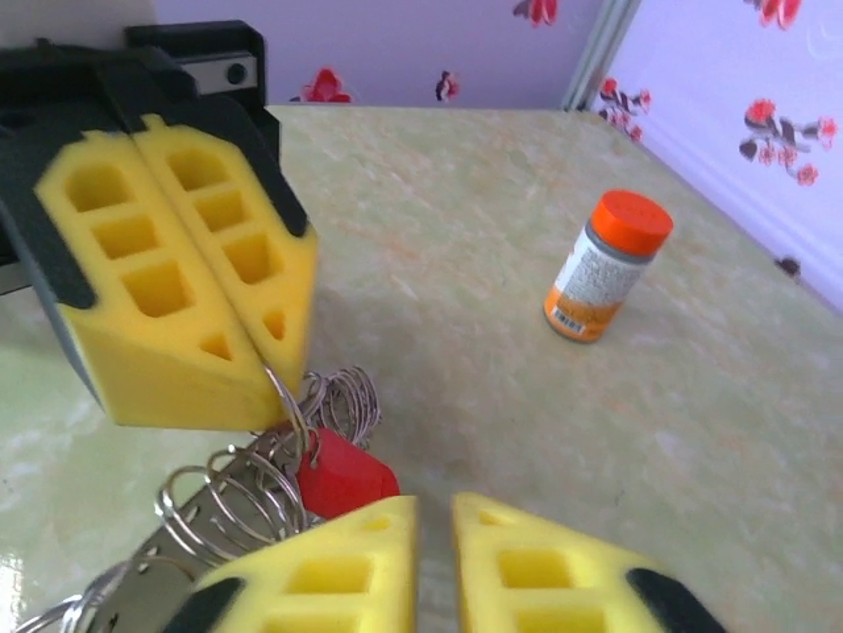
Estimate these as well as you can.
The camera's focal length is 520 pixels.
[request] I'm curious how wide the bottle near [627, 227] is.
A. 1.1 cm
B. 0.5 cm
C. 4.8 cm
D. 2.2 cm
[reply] C.
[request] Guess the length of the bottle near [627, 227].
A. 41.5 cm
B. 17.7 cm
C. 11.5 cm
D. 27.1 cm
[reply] C.
